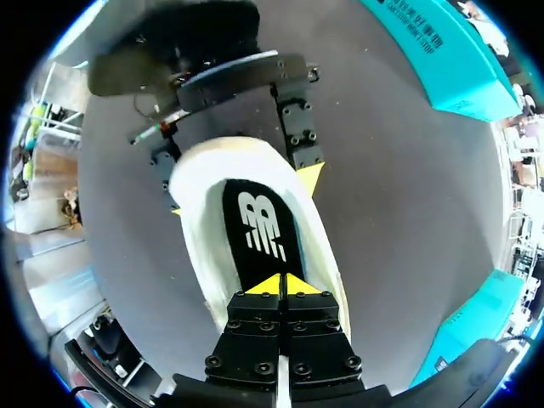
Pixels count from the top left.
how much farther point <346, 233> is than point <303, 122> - 7.6 cm.
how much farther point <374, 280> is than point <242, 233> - 5.8 cm.
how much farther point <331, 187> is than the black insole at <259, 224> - 5.1 cm.
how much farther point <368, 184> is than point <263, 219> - 5.2 cm.
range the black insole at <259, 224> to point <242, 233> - 1.5 cm.
